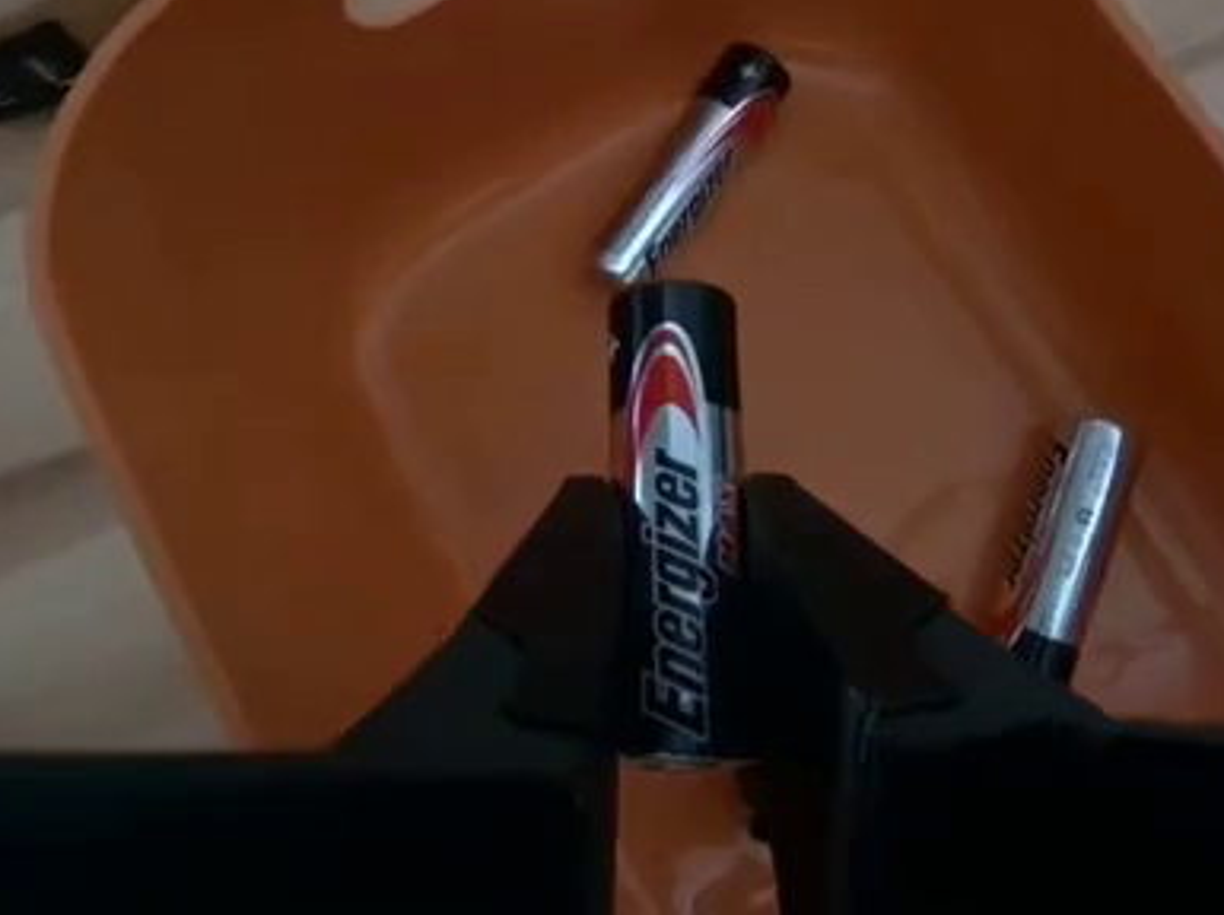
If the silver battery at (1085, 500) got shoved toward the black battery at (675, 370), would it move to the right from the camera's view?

no

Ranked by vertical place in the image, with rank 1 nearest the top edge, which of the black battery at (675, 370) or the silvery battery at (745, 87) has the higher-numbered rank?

the black battery

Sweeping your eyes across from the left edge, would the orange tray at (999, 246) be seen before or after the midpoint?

after

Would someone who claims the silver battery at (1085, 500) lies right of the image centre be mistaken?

no

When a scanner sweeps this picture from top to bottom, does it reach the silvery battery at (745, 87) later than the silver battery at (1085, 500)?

no

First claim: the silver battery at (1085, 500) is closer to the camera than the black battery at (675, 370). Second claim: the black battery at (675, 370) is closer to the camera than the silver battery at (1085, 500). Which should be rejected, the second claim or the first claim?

the first claim

